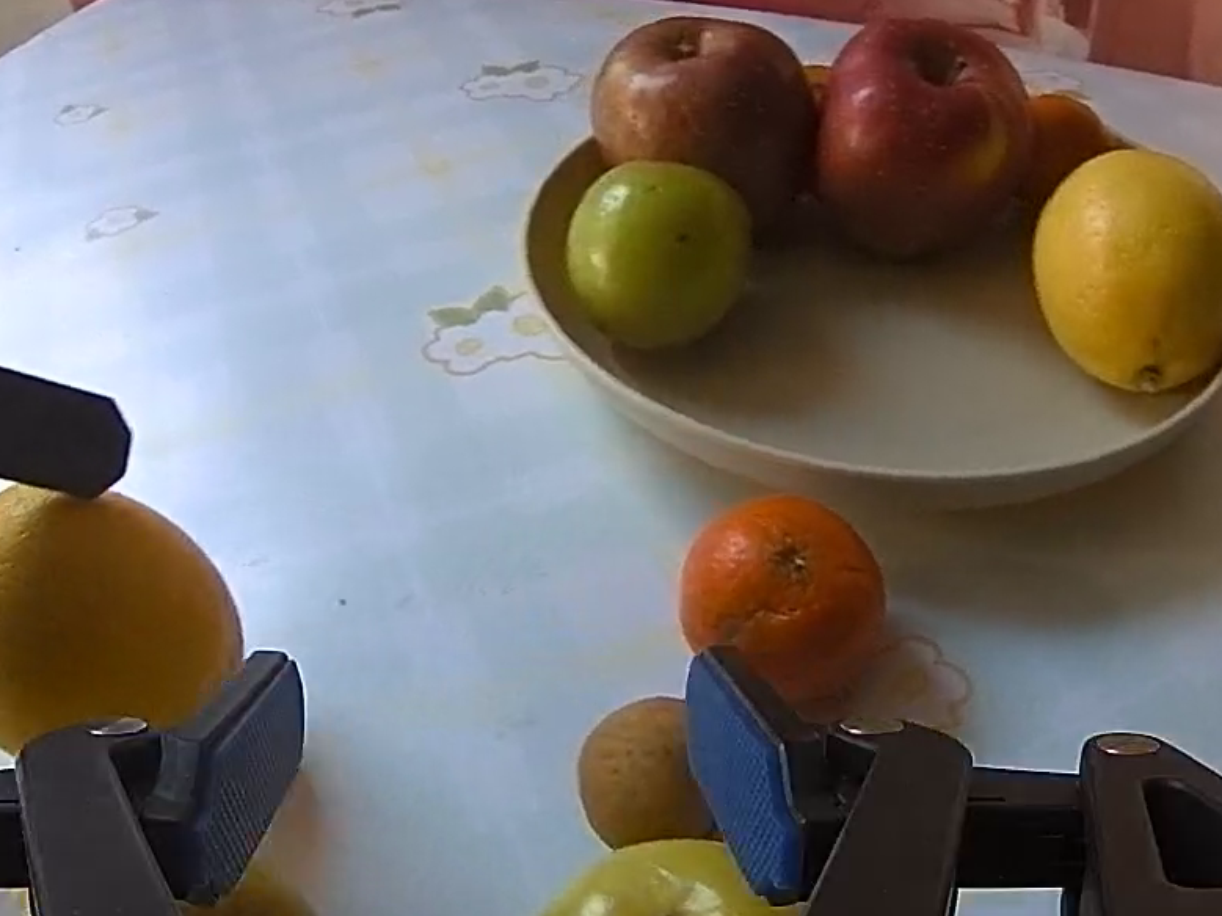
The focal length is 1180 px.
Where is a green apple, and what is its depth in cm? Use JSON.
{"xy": [653, 250], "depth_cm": 27.3}
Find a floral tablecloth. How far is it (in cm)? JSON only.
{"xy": [232, 240], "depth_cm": 37.5}
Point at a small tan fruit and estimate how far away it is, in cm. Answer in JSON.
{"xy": [636, 767], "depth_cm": 18.4}
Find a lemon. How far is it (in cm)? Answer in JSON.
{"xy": [1142, 270], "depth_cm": 23.3}
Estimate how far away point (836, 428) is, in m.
0.265
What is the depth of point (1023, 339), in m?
0.281
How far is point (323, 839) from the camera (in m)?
0.202
